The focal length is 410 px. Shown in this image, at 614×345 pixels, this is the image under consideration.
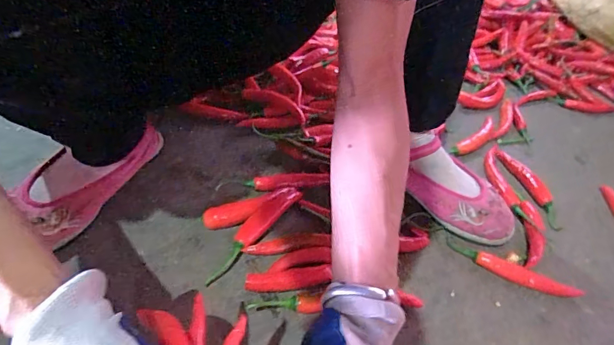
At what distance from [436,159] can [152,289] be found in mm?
356

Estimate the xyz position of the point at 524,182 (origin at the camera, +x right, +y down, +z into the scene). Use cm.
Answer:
(30.3, 1.3, 55.8)

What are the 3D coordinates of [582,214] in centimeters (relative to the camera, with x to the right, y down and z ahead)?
(36.9, 5.7, 53.0)

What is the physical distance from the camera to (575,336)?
397 millimetres

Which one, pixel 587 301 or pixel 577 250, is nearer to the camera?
pixel 587 301

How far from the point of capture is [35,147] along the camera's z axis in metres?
0.563

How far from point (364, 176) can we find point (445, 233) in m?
0.203

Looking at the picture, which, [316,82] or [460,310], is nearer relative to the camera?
[460,310]

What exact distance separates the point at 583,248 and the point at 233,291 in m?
0.421

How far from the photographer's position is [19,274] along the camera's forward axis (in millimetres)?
260

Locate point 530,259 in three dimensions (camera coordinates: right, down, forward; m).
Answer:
(0.254, 0.099, 0.454)

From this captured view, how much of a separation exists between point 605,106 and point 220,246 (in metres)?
0.733

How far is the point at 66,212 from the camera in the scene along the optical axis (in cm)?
43.9

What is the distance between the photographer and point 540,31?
0.885m

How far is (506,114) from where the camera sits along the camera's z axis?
0.684 m

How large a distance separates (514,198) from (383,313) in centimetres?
32.8

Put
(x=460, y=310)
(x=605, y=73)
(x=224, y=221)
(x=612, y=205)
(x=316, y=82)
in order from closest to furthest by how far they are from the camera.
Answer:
(x=460, y=310) < (x=224, y=221) < (x=612, y=205) < (x=316, y=82) < (x=605, y=73)

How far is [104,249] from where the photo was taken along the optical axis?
441mm

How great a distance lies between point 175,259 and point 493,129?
0.515m

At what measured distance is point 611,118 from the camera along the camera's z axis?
2.342 feet

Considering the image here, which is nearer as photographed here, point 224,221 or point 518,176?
point 224,221

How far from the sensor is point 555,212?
53.7cm

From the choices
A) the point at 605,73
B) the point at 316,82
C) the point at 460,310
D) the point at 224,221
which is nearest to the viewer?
the point at 460,310
